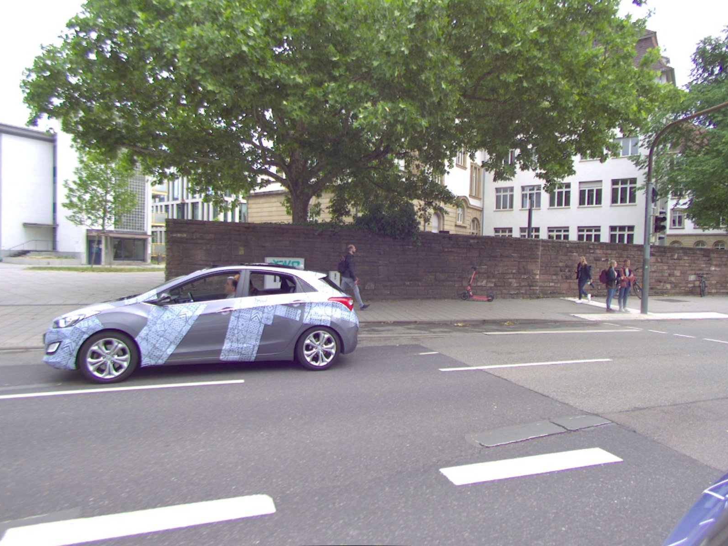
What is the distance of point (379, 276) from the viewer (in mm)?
15171

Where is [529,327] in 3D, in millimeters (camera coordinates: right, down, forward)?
(4056, 1293, 11147)

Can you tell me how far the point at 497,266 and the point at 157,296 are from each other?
13.7 m

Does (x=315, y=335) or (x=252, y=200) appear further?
(x=252, y=200)

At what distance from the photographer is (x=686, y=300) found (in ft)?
60.9

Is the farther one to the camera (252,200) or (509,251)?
(252,200)

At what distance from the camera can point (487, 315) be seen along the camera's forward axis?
41.1 ft

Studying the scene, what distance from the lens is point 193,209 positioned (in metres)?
64.4

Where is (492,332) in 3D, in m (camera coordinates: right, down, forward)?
(2.85, 1.27, 10.10)

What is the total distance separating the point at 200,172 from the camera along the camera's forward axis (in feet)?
73.8

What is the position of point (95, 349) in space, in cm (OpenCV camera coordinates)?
(-327, 90, 543)

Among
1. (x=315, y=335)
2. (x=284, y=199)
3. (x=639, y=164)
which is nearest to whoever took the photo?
(x=315, y=335)

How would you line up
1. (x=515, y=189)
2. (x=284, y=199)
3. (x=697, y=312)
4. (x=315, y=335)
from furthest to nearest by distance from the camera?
1. (x=515, y=189)
2. (x=284, y=199)
3. (x=697, y=312)
4. (x=315, y=335)

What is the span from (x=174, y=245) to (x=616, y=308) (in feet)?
46.3

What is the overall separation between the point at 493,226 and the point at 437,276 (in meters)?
26.7

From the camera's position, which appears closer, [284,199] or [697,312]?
[697,312]

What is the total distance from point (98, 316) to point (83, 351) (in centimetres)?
42

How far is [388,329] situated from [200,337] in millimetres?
5089

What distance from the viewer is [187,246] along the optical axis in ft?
42.0

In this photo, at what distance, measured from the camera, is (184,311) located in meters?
5.77

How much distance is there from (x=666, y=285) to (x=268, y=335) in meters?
21.4

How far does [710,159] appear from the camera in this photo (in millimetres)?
24141

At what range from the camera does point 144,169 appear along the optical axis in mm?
17842
